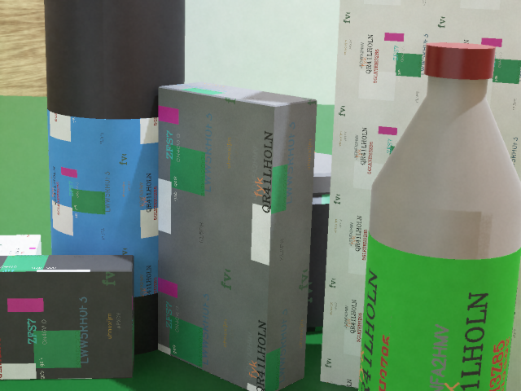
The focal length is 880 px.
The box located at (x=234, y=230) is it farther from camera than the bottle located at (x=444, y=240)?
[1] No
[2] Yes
2
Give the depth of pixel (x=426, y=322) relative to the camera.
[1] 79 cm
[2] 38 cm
2
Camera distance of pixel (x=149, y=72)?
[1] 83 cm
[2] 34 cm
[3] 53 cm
3
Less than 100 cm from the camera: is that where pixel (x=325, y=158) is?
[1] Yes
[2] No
1
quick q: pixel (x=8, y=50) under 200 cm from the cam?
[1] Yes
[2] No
2
